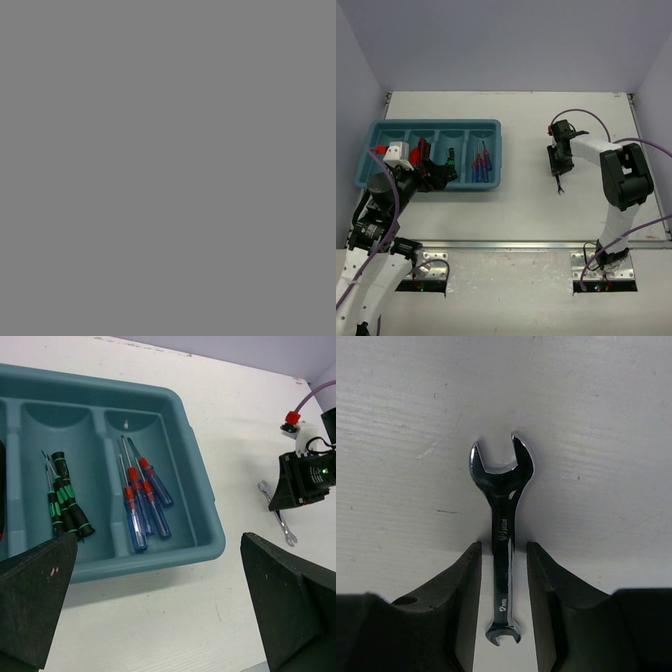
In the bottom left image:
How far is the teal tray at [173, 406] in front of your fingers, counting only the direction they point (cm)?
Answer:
33.5 cm
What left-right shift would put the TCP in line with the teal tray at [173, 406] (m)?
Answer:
0.015 m to the right
